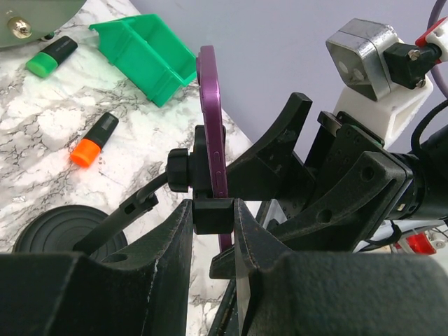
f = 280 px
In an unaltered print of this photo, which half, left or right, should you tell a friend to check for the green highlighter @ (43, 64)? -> Left.
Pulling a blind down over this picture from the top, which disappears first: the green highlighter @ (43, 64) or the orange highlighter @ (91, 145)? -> The green highlighter.
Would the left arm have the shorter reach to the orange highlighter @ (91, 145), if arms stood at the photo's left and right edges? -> Yes.
